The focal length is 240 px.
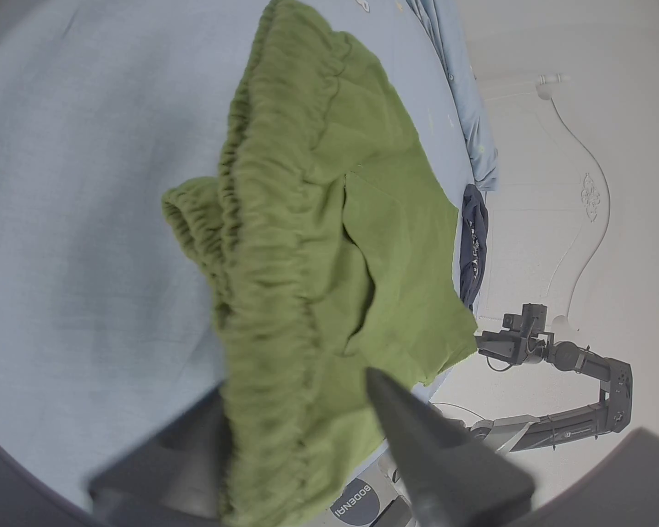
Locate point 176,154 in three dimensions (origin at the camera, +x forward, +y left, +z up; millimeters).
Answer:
(87, 68, 49)

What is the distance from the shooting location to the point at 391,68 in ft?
0.903

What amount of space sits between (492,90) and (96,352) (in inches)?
72.02

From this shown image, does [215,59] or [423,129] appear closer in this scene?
[215,59]

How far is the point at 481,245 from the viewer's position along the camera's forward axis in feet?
1.996

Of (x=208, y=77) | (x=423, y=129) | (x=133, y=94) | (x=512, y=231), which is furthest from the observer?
(x=512, y=231)

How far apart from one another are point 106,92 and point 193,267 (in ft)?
0.294

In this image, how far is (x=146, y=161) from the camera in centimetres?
7.8

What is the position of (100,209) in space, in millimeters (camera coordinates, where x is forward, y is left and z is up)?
(66, 90, 20)

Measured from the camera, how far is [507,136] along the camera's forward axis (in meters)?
1.029

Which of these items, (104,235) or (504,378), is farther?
(504,378)

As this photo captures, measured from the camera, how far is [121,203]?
73 millimetres

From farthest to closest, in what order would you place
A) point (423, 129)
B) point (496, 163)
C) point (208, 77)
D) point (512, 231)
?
point (512, 231)
point (496, 163)
point (423, 129)
point (208, 77)

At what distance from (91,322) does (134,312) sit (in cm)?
1.9

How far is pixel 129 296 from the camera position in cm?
7.9

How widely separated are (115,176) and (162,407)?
0.366 ft

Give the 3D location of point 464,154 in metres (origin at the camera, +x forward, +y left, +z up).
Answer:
(0.641, -0.422, 0.324)

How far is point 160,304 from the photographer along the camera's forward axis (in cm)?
9.0

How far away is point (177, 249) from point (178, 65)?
0.301ft

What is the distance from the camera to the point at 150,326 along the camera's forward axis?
0.286 feet

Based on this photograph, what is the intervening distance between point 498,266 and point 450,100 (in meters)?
0.869

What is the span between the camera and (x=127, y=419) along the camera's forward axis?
0.078 metres

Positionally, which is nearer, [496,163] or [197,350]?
[197,350]
